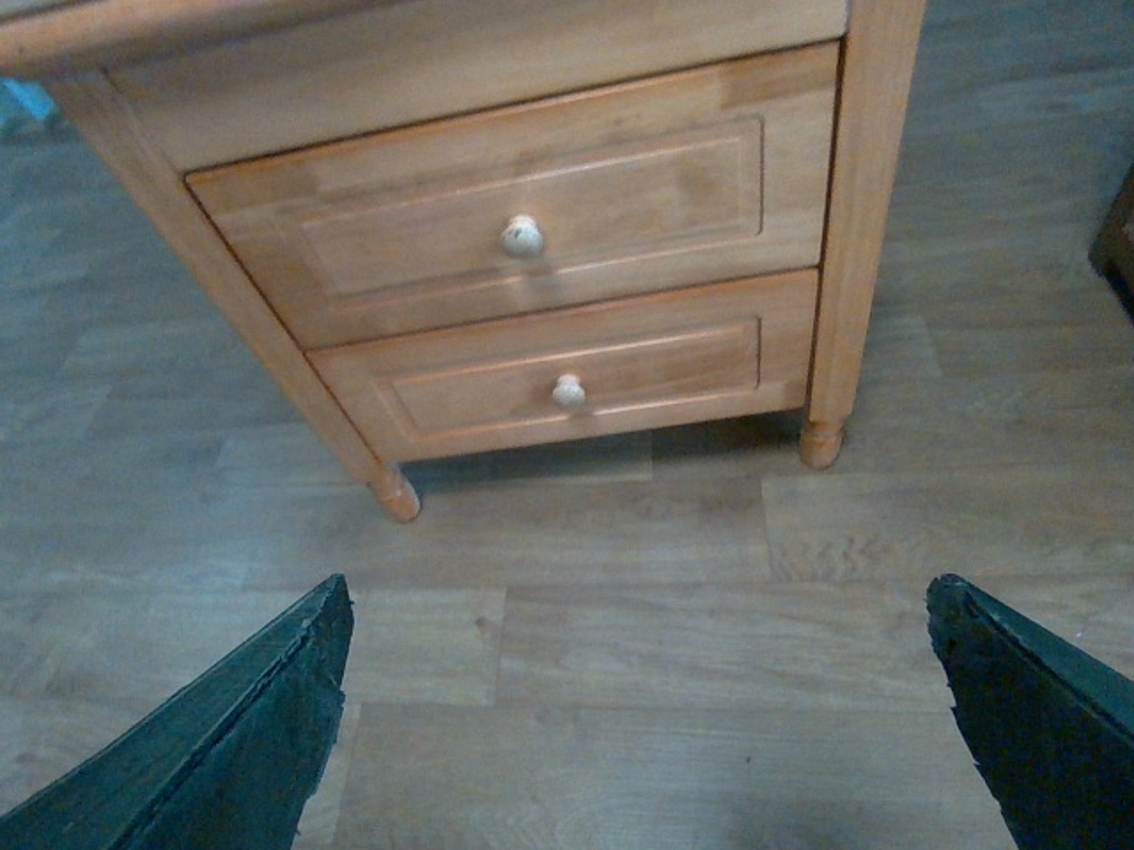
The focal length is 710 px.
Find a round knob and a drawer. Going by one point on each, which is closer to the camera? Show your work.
Round knob: pixel (521, 239), depth ≈ 42.1 cm
Drawer: pixel (722, 349), depth ≈ 52.5 cm
Comparison: 42.1 < 52.5
Closer: round knob
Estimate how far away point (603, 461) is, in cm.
72.3
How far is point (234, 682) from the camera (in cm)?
7.6
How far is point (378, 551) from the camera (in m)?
0.711
